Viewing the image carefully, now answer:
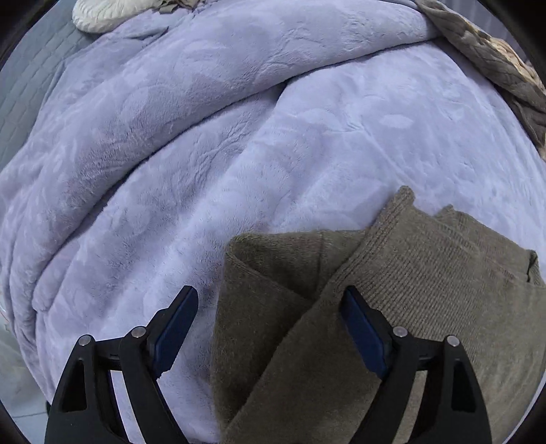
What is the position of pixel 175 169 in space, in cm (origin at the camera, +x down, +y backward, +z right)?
(-4.9, -14.5, -7.1)

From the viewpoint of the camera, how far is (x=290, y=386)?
85 millimetres

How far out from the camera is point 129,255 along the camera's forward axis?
0.469 feet

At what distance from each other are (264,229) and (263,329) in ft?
0.19

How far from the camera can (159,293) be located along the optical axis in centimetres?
13.7

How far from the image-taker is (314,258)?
106mm

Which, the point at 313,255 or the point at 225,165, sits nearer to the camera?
the point at 313,255

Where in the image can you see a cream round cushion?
[108, 13]

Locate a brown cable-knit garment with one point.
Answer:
(494, 64)

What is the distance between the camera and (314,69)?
149mm

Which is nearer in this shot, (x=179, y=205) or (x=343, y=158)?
(x=343, y=158)

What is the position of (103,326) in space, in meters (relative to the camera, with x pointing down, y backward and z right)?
(0.088, -0.139, -0.156)

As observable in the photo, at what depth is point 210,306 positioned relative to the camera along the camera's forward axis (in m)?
0.12

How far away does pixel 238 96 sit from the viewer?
0.14 meters

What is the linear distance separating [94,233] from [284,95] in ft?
0.67

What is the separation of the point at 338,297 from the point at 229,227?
3.01 inches

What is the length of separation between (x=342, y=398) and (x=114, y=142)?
22.8 cm

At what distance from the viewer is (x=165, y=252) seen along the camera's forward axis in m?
0.14
